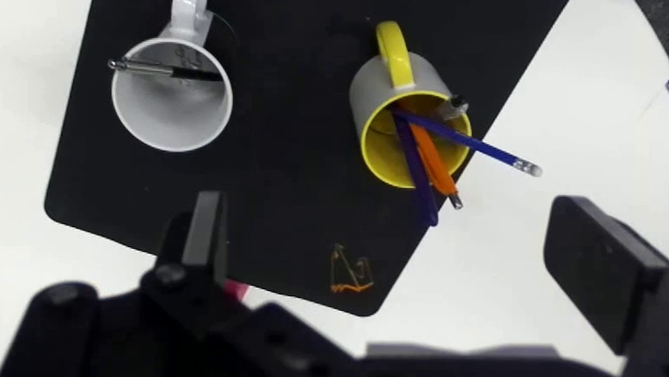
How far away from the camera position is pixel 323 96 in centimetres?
54.2

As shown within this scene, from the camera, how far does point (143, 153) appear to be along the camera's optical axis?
56.3cm

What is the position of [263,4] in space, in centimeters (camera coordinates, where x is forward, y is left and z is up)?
(49.6, 5.7, 14.9)

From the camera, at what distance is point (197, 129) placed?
0.467 m

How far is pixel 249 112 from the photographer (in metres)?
0.546

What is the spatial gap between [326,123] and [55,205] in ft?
0.898

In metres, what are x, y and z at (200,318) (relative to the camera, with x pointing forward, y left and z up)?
(0.104, 0.022, -0.021)

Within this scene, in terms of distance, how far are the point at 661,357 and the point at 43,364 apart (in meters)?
0.088

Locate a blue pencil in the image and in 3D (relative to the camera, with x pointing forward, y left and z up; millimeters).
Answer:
[492,151], at (428, -104, 25)

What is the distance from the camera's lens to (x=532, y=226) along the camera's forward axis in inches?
24.81

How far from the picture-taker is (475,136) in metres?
0.572

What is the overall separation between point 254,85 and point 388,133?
122mm

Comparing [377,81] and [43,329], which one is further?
[377,81]

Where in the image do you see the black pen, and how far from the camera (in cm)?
(167, 70), 45.3 cm

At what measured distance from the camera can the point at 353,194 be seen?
598 millimetres

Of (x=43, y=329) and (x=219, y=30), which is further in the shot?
(x=219, y=30)

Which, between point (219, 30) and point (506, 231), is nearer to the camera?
point (219, 30)

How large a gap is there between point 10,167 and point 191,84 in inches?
7.88

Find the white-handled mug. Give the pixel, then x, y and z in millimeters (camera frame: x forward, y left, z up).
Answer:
[169,116], at (482, 130, 57)

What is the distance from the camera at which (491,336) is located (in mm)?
704

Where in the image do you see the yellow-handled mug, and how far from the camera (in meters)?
(370, 90), 0.479 meters
